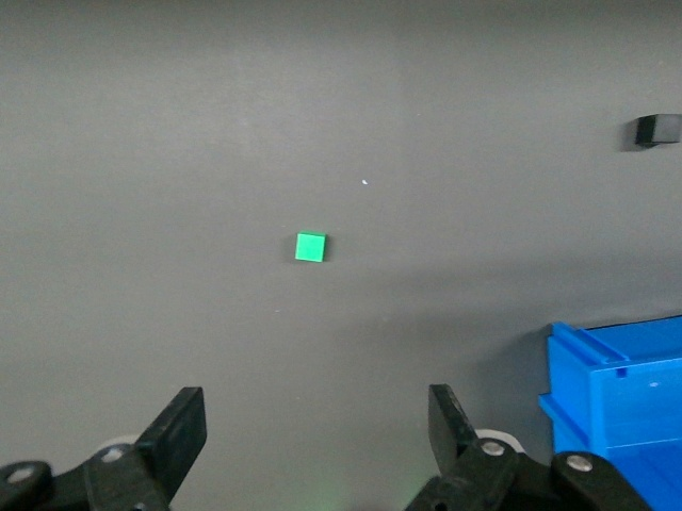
Q1. how about the surface at [358, 30], is it farther than 43 inches from the camera
A1. No

Q2. Tell me how far it is between the surface at [442, 418] and the surface at [161, 55].
A2. 23.0 inches

Q3. Find the real distance, not the image one, between the surface at [169, 125] and the surface at [488, 327].
A3. 21.2 inches

Q4. Is the surface at [255, 393] farther from the camera than the surface at [442, 418], or is it the other way around?
A4. The surface at [255, 393]

Q5. distance from camera to the surface at [488, 327]?
A5. 24.4 inches

Q6. what is distance of the surface at [161, 55] to the camera
A6. 21.1 inches

